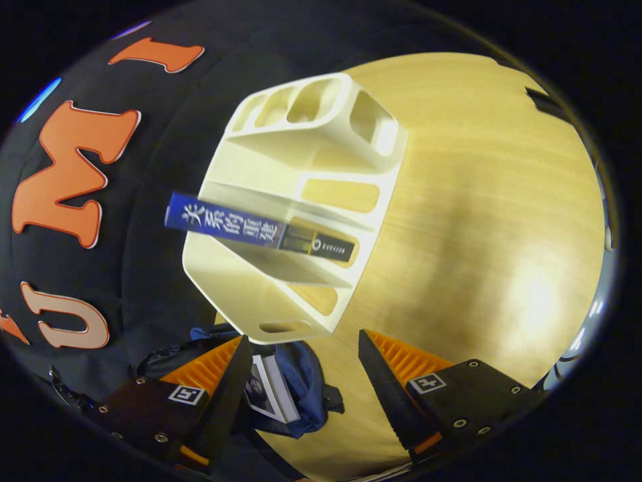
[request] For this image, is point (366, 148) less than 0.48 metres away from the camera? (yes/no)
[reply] yes
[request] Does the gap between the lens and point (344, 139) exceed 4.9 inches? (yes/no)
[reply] yes
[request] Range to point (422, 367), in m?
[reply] 0.083
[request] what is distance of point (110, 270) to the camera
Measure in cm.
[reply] 32.2
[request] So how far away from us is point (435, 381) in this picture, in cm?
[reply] 6.4
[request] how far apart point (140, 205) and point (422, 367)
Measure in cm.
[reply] 56.4
